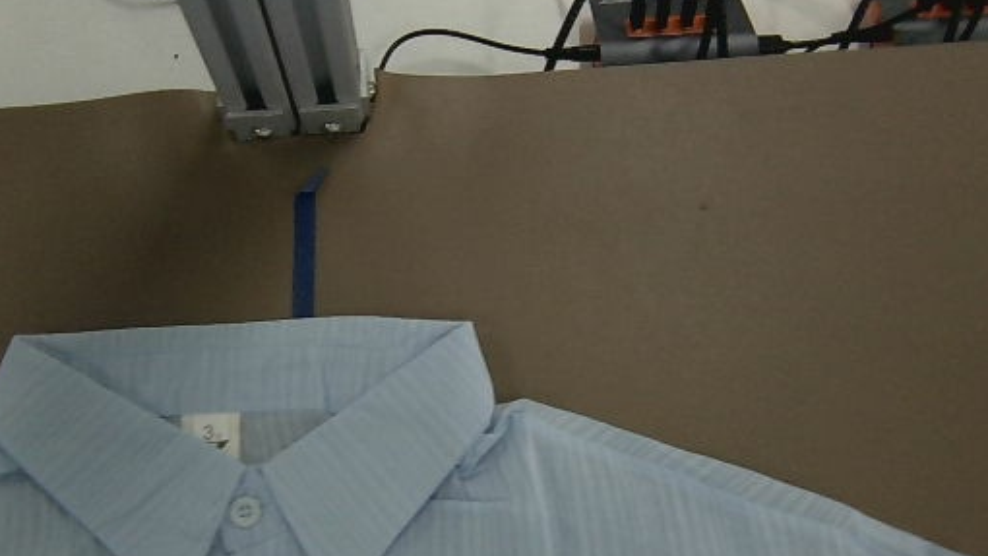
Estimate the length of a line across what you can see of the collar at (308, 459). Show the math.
Actual span ≈ 18.4 cm
Edges: (26, 472), (465, 453)
Span in the image = √((465 − 26)² + (472 − 453)²) = 439 px
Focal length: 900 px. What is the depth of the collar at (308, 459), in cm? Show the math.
Depth = focal length × actual span ÷ span in the image = 900 × 18.4 ÷ 439 = 37.7 cm
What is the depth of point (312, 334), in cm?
39.5
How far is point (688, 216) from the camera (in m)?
0.41
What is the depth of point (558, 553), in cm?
36.2
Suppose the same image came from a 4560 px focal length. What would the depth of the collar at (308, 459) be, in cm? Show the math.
Depth = focal length × actual span ÷ span in the image = 4560 × 18.4 ÷ 439 = 191.1 cm
